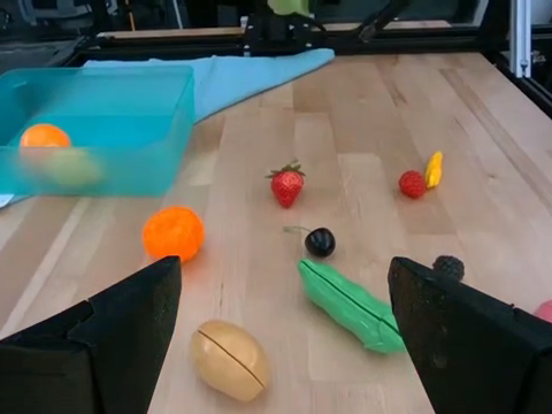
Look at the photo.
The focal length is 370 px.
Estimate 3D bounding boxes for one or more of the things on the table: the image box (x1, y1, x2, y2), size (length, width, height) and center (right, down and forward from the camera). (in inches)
beige toy food: [190, 320, 270, 401]; [2.0, 1.3, 1.5]; [-1.1, 4.0, 9.0] in

